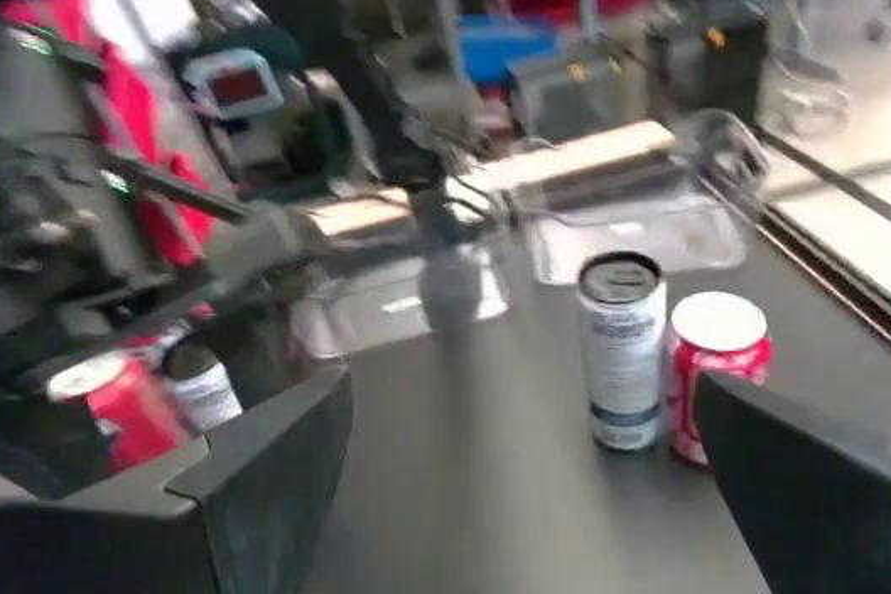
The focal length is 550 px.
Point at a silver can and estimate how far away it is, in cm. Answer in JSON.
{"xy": [620, 279], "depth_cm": 35.8}
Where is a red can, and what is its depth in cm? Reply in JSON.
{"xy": [721, 341], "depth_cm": 34.3}
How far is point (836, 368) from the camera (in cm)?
46.2
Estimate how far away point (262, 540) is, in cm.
7.1
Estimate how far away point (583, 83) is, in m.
2.148
